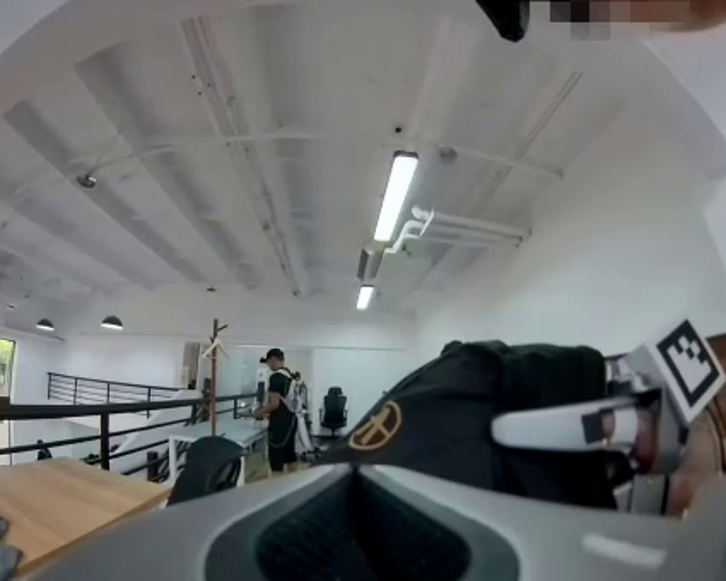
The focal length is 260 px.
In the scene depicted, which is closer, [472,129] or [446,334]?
[472,129]

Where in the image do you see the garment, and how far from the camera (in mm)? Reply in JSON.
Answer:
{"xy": [513, 404], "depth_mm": 162}

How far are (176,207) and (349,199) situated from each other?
2.303 meters

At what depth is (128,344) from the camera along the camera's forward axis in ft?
17.206

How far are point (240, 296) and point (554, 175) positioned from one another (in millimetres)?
6277

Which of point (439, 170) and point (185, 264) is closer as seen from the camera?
point (439, 170)

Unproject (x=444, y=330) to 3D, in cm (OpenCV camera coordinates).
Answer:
(152.2, 71.4, 463.5)

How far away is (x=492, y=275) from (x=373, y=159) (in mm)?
2077

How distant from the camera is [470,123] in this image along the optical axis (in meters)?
2.016

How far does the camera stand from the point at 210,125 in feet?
6.867

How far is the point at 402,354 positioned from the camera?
5928 millimetres

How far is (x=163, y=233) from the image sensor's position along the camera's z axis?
12.675 ft

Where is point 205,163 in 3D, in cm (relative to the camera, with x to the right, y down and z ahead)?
(-173.0, -150.4, 256.8)

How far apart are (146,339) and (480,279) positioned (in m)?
7.632

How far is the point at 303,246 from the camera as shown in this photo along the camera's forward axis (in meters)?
4.333

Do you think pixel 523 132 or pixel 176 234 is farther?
pixel 176 234

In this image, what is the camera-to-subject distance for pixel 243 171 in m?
2.547

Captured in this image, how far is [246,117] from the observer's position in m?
2.000
